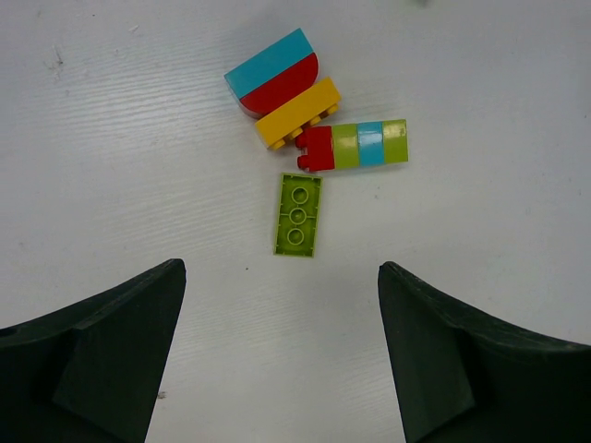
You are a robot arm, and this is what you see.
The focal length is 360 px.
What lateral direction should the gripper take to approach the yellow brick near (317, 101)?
Right

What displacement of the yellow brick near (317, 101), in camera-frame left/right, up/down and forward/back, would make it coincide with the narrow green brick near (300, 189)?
Left: 1.1 centimeters, down: 6.0 centimeters, forward: 2.7 centimeters

